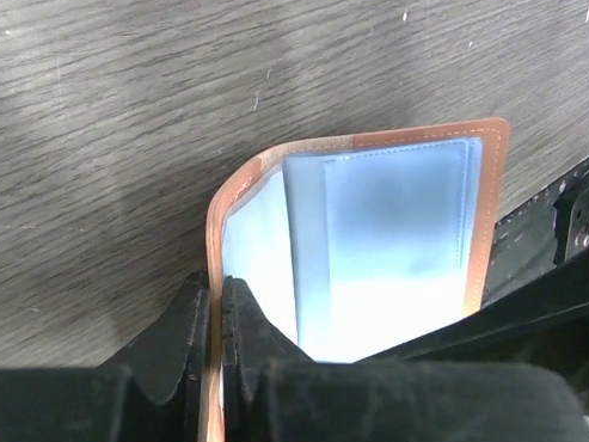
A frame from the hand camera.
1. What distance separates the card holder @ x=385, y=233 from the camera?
8.1in.
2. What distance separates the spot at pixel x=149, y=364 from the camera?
3.1in.
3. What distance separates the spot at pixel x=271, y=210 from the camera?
7.1in.
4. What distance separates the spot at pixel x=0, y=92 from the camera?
4.6in.
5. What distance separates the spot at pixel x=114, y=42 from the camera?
5.2in.
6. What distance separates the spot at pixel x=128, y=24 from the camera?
5.3in.
